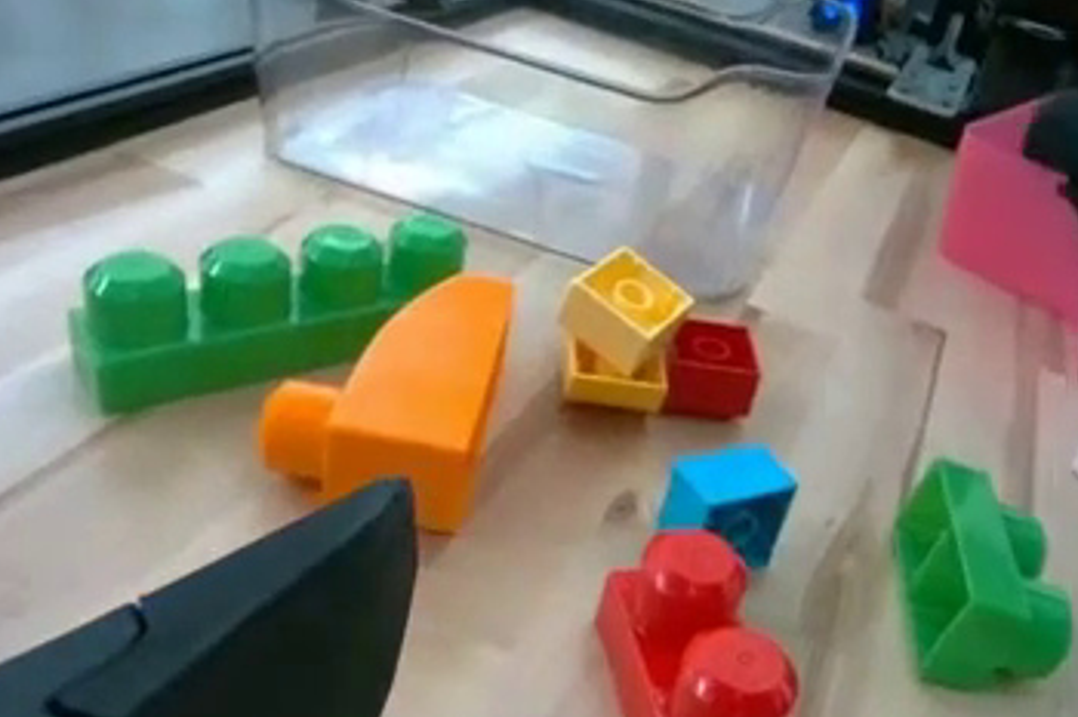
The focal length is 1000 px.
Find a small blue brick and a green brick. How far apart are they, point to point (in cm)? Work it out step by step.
Small blue brick: at (728, 496), depth ≈ 27.1 cm
Green brick: at (167, 343), depth ≈ 29.1 cm
Gap in the image plane ≈ 16.8 cm
Depth gap = 29.1 − 27.1 = 2.0 cm
Straight-line distance = √(gap in the image plane² + depth gap²) = √(16.8² + 2.0²) = 16.9 cm
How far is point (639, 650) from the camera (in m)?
0.236
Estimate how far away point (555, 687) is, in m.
0.244
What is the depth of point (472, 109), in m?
0.400
